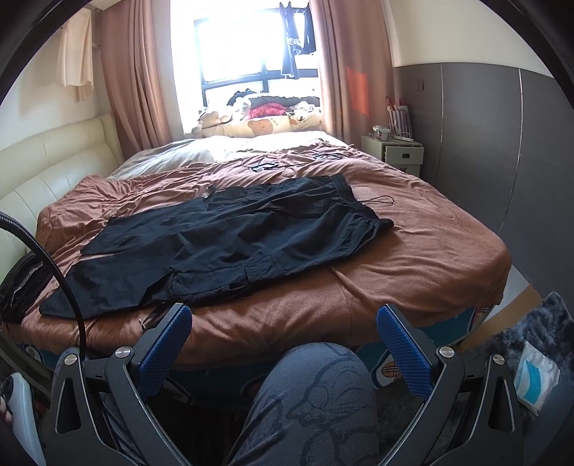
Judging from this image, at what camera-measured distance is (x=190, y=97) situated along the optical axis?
181.7cm

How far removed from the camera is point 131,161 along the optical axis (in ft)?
4.188

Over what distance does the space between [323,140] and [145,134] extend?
4.818 ft

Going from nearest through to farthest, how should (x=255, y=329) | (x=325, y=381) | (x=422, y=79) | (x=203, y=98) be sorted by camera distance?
(x=325, y=381) < (x=255, y=329) < (x=422, y=79) < (x=203, y=98)

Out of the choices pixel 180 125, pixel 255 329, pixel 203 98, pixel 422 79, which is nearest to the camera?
pixel 255 329

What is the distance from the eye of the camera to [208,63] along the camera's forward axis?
1.988 meters

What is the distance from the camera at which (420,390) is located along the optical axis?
61 millimetres

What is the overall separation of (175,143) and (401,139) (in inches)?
70.44

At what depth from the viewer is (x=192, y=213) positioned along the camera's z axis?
620mm

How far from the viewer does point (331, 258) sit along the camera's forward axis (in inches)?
14.89

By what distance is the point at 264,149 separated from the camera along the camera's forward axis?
124.2 cm

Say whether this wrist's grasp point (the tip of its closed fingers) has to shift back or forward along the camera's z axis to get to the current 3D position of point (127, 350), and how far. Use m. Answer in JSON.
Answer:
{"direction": "back", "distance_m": 0.063}

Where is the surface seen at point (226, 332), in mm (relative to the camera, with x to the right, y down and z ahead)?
(-81, 119, 288)

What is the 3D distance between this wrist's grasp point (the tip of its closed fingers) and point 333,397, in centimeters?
15.7

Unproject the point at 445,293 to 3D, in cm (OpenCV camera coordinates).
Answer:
(27.6, 8.4, 31.7)

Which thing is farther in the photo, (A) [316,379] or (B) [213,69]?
(B) [213,69]

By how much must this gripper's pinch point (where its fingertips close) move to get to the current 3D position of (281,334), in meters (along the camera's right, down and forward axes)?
(-0.007, 0.084, 0.164)

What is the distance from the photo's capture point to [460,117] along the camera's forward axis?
3.298ft

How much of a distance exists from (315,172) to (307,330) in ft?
1.973

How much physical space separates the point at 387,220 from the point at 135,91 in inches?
80.99

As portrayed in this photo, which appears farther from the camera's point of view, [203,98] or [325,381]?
[203,98]

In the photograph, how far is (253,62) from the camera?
2.052 m

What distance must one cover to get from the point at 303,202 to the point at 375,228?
20.2 cm

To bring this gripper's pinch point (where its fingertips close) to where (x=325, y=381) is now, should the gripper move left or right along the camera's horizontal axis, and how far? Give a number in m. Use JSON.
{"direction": "right", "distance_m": 0.043}

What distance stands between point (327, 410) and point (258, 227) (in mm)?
379

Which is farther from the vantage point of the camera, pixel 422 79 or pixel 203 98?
pixel 203 98

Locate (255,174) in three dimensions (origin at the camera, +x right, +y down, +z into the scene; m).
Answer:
(-0.111, -0.265, 0.818)
